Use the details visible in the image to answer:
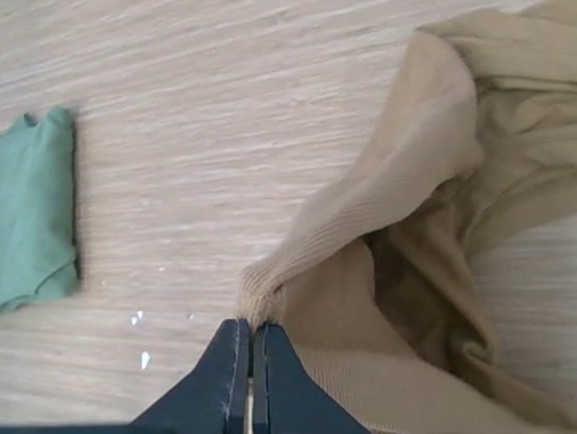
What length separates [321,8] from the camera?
0.546m

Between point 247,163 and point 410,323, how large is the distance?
0.683 feet

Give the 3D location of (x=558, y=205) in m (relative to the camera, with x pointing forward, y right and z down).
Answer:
(0.422, 0.179, -0.007)

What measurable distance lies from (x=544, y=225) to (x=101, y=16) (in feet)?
1.716

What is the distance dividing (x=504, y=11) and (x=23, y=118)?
538mm

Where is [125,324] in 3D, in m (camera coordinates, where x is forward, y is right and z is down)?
(0.614, -0.164, 0.108)

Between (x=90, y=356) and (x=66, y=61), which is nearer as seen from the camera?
(x=90, y=356)

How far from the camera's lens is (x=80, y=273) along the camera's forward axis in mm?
659

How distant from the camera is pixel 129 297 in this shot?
615 mm

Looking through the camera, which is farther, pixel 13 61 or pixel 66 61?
pixel 13 61

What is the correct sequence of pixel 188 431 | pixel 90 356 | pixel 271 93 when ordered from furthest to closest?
pixel 90 356 → pixel 271 93 → pixel 188 431

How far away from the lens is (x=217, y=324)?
55.5 centimetres

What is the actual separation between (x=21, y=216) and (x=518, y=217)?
49.3 centimetres

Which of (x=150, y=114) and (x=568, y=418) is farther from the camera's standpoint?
(x=150, y=114)

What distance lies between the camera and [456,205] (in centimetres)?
44.9

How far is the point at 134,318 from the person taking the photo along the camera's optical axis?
607 millimetres

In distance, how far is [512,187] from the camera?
440mm

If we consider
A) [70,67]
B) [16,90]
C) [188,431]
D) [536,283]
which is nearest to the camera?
[188,431]

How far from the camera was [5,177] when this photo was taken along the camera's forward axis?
0.693 meters

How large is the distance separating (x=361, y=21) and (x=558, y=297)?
0.267 m

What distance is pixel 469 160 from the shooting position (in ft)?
1.394

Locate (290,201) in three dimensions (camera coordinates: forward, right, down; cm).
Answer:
(53.3, 0.1, -1.2)

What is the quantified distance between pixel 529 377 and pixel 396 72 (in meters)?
0.247
